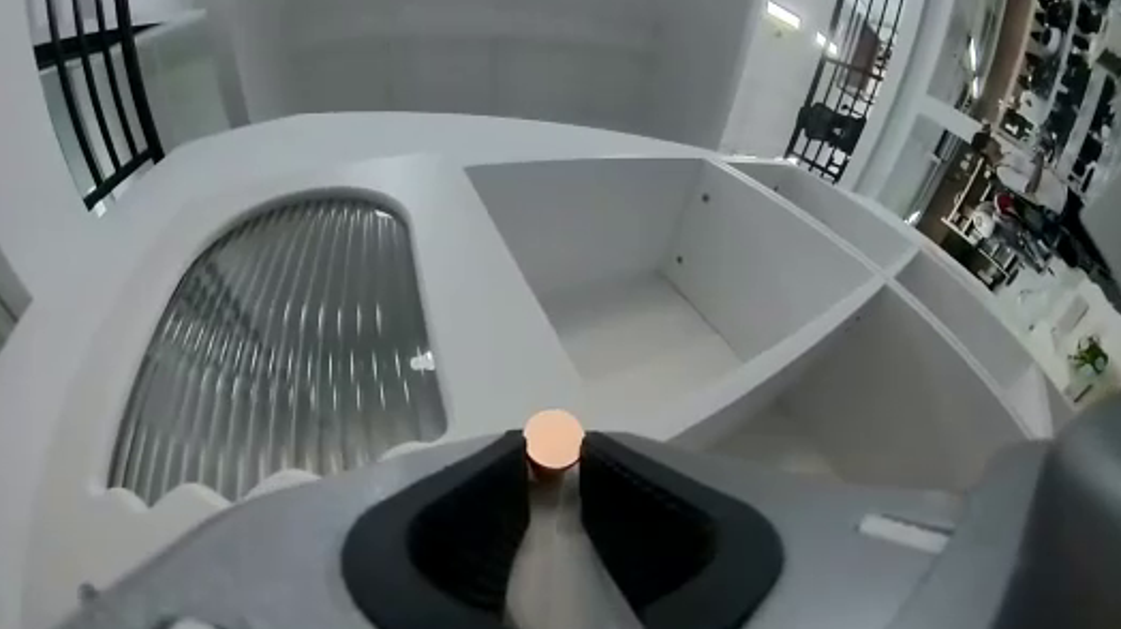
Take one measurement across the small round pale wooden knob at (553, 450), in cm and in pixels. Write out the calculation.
Physical span ~ 2.0 cm
Opposite edges: (553, 409), (553, 476)
Apparent span = 476 - 409 = 67 px
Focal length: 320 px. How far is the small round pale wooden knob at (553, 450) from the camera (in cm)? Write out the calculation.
Depth = focal length * physical span / apparent span = 320 * 2.0 / 67 = 9.6 cm
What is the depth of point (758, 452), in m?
0.359
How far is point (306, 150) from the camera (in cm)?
102.8
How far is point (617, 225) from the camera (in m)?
0.508
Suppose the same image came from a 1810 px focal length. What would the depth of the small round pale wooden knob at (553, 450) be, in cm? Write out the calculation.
Depth = focal length * physical span / apparent span = 1810 * 2.0 / 67 = 54.0 cm
